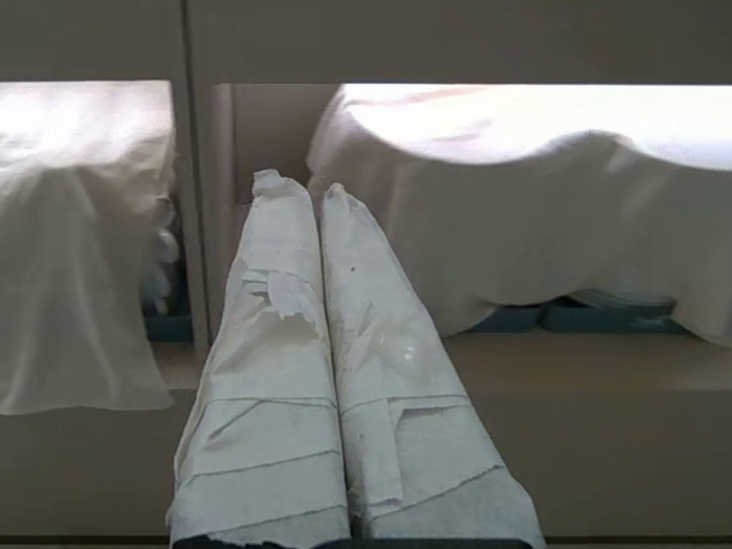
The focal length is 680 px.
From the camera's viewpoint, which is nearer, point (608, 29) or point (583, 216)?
point (608, 29)

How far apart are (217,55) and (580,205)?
1.463ft

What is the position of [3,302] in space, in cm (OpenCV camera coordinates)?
(-40.5, 3.2, 70.8)

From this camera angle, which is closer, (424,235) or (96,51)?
(96,51)

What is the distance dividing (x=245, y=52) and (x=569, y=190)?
410 millimetres

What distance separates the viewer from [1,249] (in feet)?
2.265

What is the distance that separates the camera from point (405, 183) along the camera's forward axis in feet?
2.398

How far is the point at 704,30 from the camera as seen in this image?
529 mm

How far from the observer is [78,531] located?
38.57 inches

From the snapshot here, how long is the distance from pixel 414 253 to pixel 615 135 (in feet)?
0.785

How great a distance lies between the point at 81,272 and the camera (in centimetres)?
70.4

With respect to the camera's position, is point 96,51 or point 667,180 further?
point 667,180

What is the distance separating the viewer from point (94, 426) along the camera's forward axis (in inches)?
31.26

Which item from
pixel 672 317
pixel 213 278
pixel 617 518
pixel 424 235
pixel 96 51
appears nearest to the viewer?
pixel 96 51

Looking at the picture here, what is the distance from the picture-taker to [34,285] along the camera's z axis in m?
0.705

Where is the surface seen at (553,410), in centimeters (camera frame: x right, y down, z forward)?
(21.8, 16.1, 86.2)

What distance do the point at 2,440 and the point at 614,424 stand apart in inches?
29.82

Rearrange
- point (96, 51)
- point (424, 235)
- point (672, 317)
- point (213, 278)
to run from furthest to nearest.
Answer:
point (672, 317)
point (424, 235)
point (213, 278)
point (96, 51)

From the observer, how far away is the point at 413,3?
0.481m

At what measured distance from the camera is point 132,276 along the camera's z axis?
0.746 meters

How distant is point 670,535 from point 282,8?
102.7 centimetres

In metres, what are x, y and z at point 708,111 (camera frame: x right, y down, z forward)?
(0.368, -0.179, 0.803)

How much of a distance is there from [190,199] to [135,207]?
0.167m
